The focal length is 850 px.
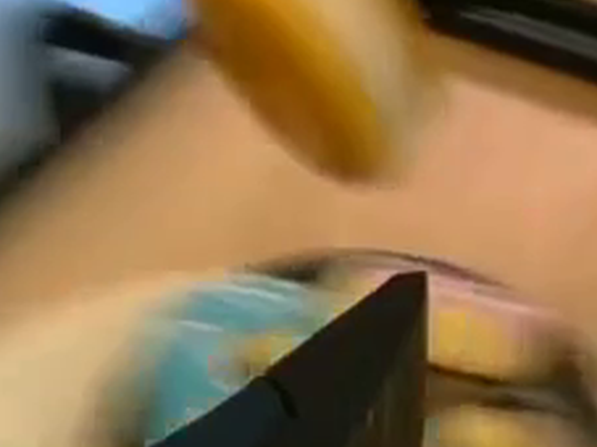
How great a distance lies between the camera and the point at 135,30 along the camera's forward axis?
479 mm

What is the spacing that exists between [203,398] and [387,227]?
15.0 centimetres

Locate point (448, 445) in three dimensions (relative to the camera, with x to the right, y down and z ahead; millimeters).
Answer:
(54, 79, 304)

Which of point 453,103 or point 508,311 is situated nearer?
point 508,311

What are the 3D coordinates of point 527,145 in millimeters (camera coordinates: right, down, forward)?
(132, -44, 477)

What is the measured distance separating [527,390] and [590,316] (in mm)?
89

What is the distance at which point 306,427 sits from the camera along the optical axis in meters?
0.07

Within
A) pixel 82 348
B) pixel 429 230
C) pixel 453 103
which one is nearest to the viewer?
pixel 82 348

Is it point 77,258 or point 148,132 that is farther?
point 148,132

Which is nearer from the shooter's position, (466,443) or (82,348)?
(466,443)

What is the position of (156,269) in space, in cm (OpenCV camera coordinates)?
(-6.0, 2.0, 39.8)

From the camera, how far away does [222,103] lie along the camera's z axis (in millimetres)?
484

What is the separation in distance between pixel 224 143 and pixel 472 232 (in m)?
0.14

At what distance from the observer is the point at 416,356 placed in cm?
8.6

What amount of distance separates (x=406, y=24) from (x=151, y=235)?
28.7cm

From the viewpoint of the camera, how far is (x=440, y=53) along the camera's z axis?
0.54m

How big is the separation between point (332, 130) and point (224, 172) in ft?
1.04

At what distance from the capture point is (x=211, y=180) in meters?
0.44

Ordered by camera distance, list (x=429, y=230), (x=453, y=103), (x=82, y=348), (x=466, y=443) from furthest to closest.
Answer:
(x=453, y=103), (x=429, y=230), (x=82, y=348), (x=466, y=443)

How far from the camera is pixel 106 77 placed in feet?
1.54

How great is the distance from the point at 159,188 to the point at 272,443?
376 millimetres

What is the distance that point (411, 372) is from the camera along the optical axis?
8.2 centimetres

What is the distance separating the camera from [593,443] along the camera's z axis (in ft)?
1.02
